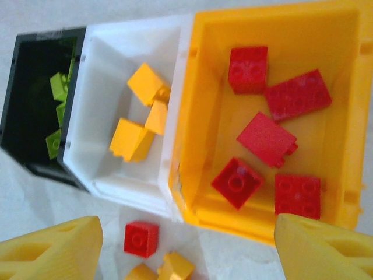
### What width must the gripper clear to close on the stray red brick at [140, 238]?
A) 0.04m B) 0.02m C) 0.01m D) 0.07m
A) 0.04m

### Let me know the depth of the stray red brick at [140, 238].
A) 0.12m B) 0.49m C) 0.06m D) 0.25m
D) 0.25m

